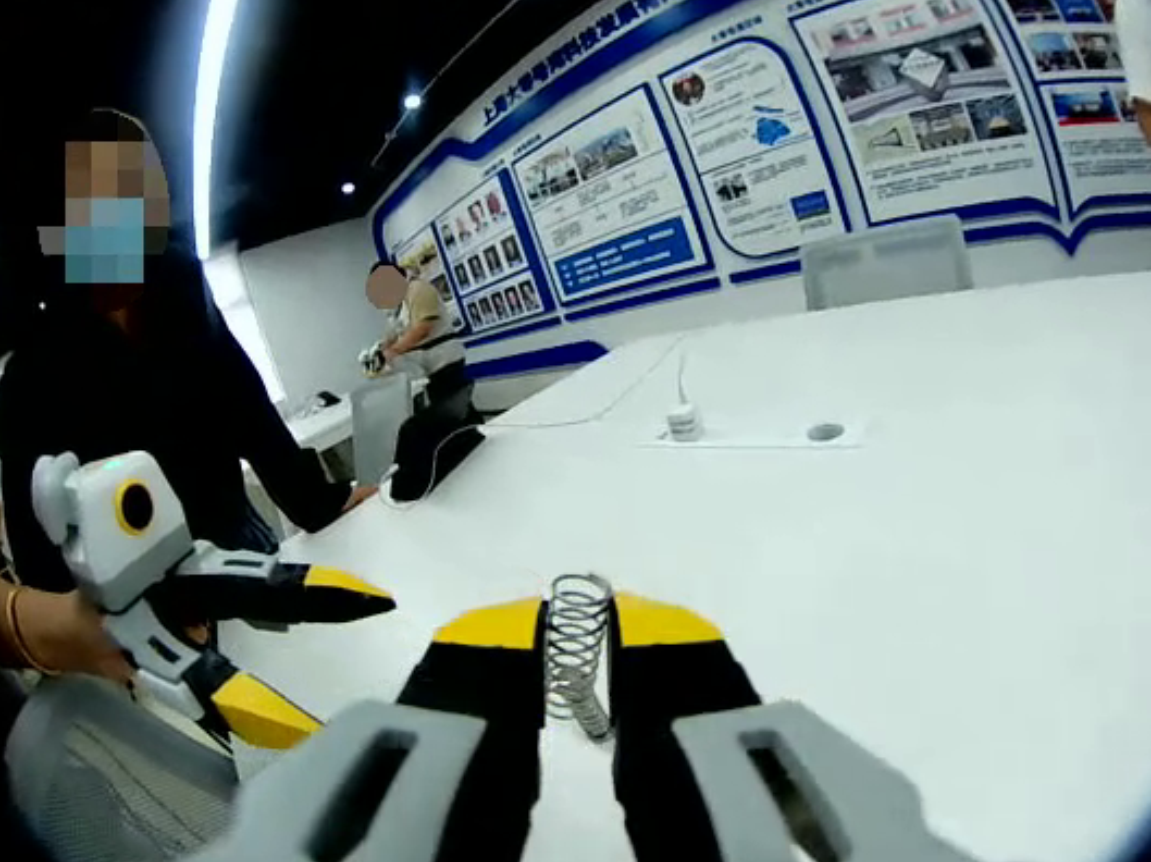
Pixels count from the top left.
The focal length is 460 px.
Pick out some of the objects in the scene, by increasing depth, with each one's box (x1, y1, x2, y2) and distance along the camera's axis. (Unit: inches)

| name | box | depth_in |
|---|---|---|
| white plug | [666, 403, 703, 442] | 20.8 |
| gray mesh chair | [801, 216, 973, 311] | 30.2 |
| gray mesh chair | [350, 372, 411, 485] | 55.8 |
| white information board | [661, 39, 846, 257] | 74.9 |
| white information board | [513, 85, 707, 303] | 99.8 |
| white information board | [435, 174, 548, 333] | 135.4 |
| white information board | [394, 226, 463, 329] | 161.7 |

